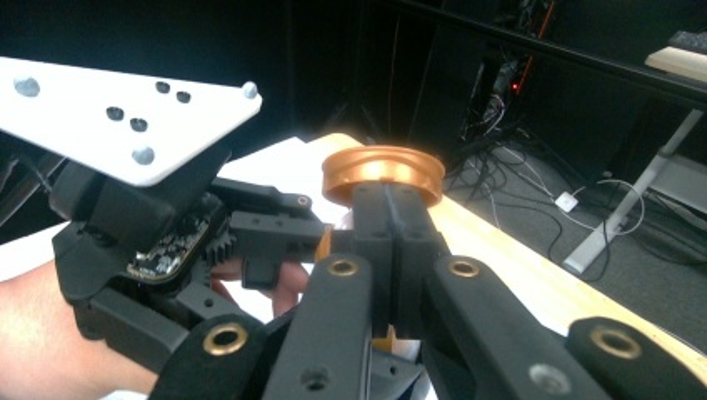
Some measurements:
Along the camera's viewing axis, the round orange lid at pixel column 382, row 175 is 0.113 meters out.
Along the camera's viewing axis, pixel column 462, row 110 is 1.556 meters out.
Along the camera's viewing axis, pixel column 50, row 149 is 0.087 meters out.
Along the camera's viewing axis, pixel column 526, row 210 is 1.586 meters out.
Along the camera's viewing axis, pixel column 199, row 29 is 0.973 meters out.
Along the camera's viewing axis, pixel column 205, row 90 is 0.120 meters out.
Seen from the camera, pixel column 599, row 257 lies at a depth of 1.410 meters.
